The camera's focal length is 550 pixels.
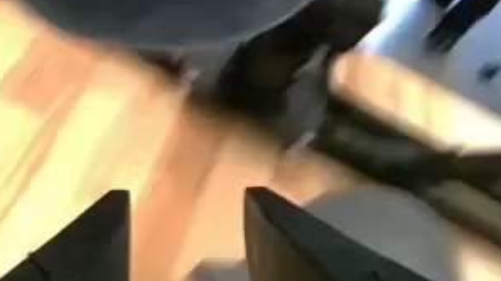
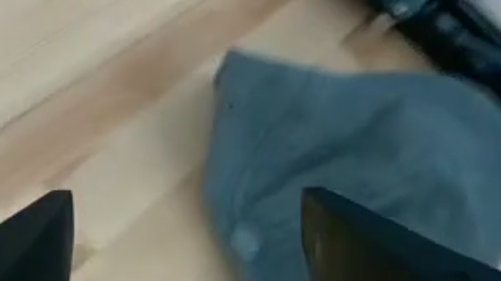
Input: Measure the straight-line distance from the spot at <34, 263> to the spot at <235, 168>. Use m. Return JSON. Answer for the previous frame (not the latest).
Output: {"estimate_m": 0.369}
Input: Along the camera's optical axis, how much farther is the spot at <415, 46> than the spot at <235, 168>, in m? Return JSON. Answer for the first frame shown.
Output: {"estimate_m": 2.101}
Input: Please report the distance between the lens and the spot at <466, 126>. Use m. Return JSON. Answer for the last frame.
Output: {"estimate_m": 0.329}
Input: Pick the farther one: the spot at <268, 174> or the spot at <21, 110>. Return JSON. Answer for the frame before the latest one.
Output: {"estimate": "spot at <268, 174>"}
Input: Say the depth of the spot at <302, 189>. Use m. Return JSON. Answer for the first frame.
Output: {"estimate_m": 0.459}
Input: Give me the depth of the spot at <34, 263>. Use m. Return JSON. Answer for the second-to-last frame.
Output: {"estimate_m": 0.070}
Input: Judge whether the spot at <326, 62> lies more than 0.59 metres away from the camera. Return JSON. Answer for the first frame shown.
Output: {"estimate": false}
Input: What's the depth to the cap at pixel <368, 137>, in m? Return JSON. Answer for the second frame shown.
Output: {"estimate_m": 0.291}
